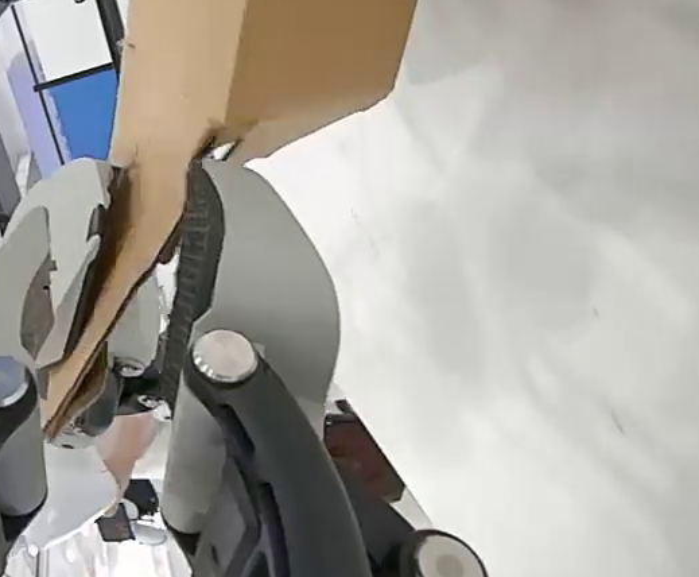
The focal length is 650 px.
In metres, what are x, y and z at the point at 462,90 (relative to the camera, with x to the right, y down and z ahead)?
(0.033, -0.057, 0.209)

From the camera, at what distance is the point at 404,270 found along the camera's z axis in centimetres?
30.9

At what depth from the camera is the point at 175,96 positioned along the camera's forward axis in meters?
0.147

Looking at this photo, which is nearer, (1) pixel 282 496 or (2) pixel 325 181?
(1) pixel 282 496

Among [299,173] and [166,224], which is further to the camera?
[299,173]

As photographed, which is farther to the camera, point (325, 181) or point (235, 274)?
point (325, 181)

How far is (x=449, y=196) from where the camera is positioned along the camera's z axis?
0.243 metres

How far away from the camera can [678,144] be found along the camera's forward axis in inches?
5.65

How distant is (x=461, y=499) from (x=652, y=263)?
7.77 inches

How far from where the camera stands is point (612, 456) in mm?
204

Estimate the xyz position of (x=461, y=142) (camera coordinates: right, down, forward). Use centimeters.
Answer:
(3.4, -4.3, 22.1)

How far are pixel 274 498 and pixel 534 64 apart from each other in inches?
5.32

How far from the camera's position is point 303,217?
446mm

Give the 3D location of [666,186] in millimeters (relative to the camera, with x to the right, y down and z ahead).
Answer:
(61, -19, 151)

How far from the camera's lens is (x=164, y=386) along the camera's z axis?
19.4cm

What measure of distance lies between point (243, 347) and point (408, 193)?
0.192 metres

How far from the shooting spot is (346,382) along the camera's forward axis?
0.469m

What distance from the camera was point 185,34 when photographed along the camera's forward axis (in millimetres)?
142

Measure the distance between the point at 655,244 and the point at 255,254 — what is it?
0.298 feet

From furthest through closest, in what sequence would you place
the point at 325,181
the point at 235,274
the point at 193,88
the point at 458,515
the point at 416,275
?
the point at 325,181 > the point at 458,515 > the point at 416,275 > the point at 193,88 > the point at 235,274

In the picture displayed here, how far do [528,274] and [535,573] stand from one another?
0.419 ft

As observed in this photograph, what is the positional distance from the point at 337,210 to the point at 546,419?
174mm

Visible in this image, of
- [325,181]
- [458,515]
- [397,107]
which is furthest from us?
[325,181]
